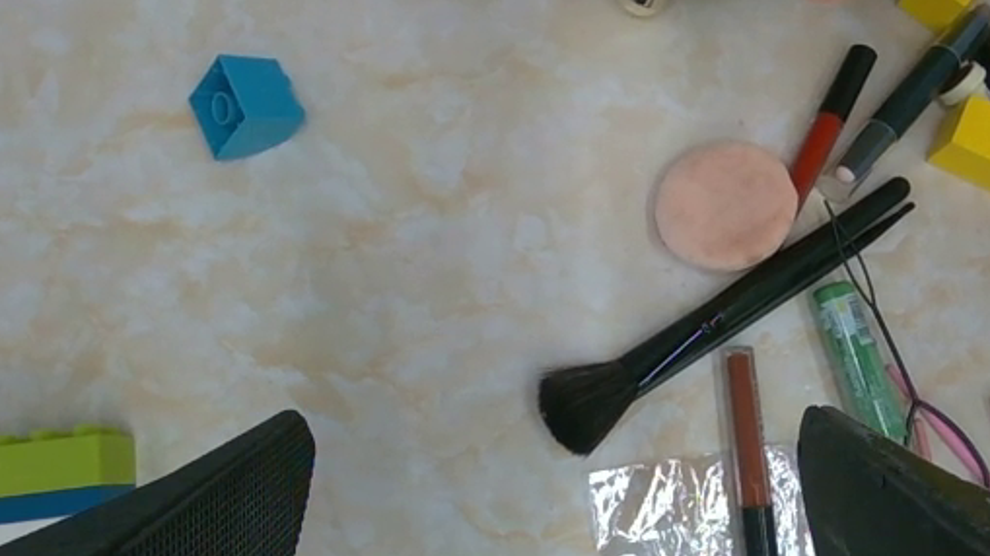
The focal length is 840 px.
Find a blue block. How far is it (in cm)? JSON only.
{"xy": [244, 105], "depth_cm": 33.8}
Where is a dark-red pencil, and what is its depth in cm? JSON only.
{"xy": [749, 471], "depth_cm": 34.3}
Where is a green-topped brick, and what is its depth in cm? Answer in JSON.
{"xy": [28, 479], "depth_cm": 30.8}
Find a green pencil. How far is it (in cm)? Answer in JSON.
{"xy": [854, 358], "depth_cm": 34.6}
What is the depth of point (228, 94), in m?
0.35
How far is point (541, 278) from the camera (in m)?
0.36
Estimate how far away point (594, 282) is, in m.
0.36
